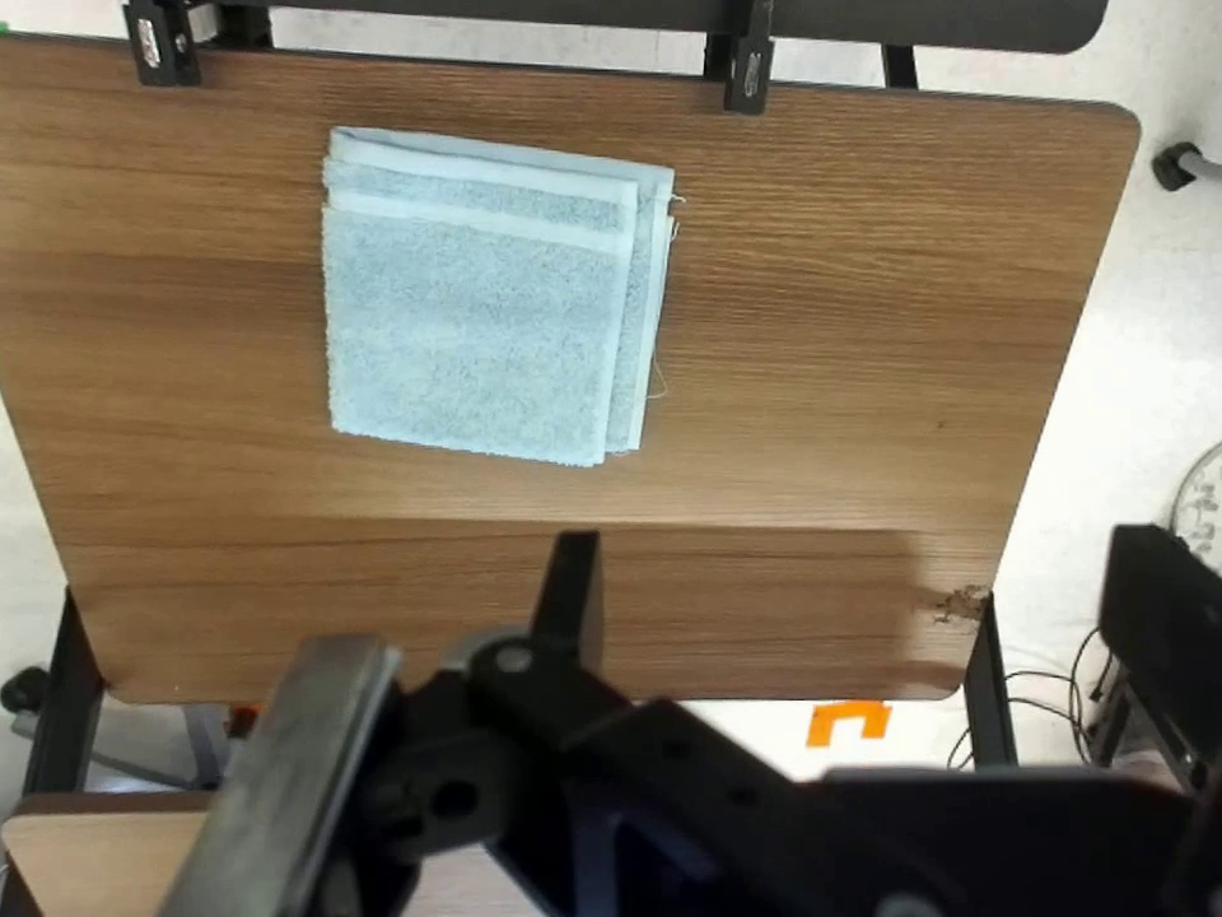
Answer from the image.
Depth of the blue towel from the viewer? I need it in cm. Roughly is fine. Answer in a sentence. The blue towel appears at a camera distance of 49 cm.
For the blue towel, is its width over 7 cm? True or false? true
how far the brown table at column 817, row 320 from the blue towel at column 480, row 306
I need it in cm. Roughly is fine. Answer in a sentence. The estimated distance from the blue towel to the brown table is 19 cm.
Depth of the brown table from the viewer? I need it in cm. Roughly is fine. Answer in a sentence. Measured from the camera, the brown table is 53 cm away.
